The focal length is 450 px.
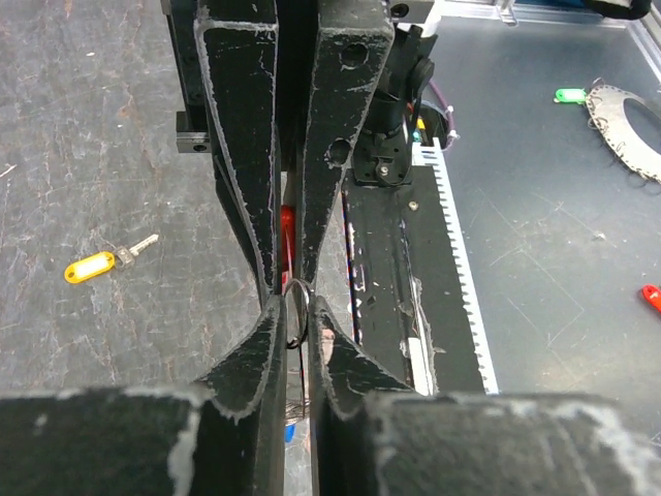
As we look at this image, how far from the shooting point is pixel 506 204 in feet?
1.78

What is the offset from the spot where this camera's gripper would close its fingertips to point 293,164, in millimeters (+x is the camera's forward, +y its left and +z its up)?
(8, 2, 48)

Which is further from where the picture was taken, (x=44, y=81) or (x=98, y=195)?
(x=44, y=81)

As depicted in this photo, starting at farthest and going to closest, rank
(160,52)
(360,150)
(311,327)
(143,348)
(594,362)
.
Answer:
(160,52) → (360,150) → (594,362) → (143,348) → (311,327)

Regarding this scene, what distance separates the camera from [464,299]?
467 millimetres

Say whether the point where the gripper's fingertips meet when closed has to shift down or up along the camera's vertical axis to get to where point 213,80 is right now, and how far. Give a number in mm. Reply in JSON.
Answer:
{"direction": "up", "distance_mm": 66}

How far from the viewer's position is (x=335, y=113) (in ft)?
0.45

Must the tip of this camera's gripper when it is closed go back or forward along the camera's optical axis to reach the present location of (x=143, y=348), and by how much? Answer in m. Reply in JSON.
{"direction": "forward", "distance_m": 0.247}

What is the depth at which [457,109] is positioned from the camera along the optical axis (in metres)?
0.62

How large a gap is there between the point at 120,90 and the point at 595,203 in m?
0.61

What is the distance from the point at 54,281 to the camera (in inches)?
16.31

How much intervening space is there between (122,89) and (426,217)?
16.24 inches

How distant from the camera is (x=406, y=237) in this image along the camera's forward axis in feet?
1.63

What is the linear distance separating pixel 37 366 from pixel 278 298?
0.34 meters

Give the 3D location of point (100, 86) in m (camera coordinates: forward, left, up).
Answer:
(0.552, 0.295, 0.207)

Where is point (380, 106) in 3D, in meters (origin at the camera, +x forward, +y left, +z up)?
(0.516, -0.056, 0.161)

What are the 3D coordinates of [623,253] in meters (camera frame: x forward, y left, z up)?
(0.527, -0.333, -0.007)

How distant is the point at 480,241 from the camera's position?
50.9 centimetres

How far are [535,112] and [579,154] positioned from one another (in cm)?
8.5

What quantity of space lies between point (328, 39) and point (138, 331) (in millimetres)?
361

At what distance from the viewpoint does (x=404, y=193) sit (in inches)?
20.72

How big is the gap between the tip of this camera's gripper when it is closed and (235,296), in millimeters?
299

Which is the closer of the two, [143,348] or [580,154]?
[143,348]

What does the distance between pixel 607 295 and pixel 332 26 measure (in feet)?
1.62

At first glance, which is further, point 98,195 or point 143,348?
point 98,195

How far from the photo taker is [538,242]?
0.52m

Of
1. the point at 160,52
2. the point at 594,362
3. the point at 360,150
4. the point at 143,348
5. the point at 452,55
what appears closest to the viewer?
the point at 143,348
